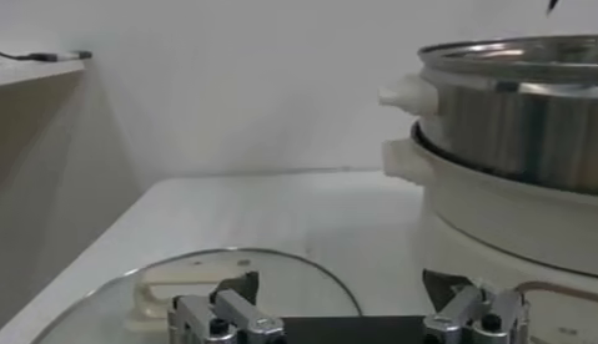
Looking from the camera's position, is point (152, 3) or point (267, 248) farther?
point (152, 3)

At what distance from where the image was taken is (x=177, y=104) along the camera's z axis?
0.699 meters

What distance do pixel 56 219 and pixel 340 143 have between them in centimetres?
55.5

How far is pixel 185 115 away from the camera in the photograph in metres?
0.704

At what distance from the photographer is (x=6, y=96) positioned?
0.715 metres

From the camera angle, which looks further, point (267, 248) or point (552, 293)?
point (267, 248)

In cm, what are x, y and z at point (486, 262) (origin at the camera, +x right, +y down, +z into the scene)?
(13.7, 6.6, 29.0)

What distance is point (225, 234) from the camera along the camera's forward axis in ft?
1.727

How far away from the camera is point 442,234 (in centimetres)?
33.1

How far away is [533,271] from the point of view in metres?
0.264

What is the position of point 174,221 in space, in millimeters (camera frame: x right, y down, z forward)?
(-173, 69, 577)

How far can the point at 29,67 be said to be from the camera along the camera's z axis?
571 millimetres

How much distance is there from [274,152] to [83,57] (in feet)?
1.105

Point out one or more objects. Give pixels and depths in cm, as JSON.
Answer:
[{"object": "steamer", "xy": [579, 137], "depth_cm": 22.0}]

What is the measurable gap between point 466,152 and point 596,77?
0.092m

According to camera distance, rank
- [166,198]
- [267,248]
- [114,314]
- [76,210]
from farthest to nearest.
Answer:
[76,210], [166,198], [267,248], [114,314]

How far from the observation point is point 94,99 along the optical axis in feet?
2.320

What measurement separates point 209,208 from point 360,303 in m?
0.301
